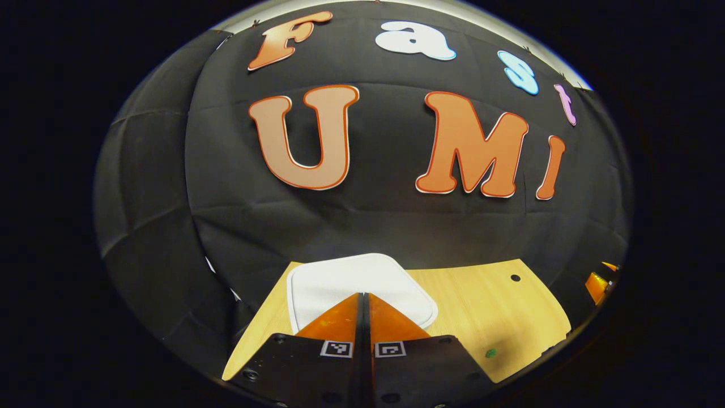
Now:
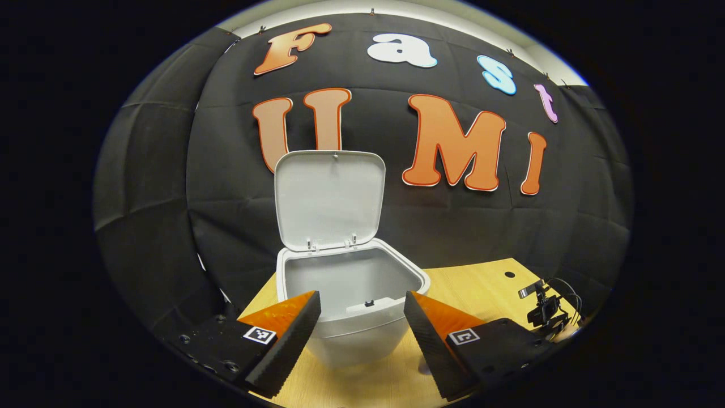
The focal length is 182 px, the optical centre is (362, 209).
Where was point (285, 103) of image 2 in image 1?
[283, 103]
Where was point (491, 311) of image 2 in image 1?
[493, 318]
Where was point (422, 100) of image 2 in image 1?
[441, 98]
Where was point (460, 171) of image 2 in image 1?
[477, 177]
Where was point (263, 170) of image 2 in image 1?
[265, 174]
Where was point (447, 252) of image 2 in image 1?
[456, 255]
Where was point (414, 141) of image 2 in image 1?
[430, 146]
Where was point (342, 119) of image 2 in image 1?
[349, 121]
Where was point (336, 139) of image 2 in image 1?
[343, 143]
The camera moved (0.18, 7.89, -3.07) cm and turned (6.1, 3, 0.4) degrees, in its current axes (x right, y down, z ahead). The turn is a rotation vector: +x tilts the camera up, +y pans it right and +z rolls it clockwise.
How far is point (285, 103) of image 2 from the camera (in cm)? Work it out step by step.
In image 1: (283, 103)
Lens distortion: too large to triangulate
Depth by eye: about 41.8 cm
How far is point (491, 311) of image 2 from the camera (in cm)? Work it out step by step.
In image 1: (493, 318)
Lens distortion: too large to triangulate
Depth by eye: about 39.9 cm
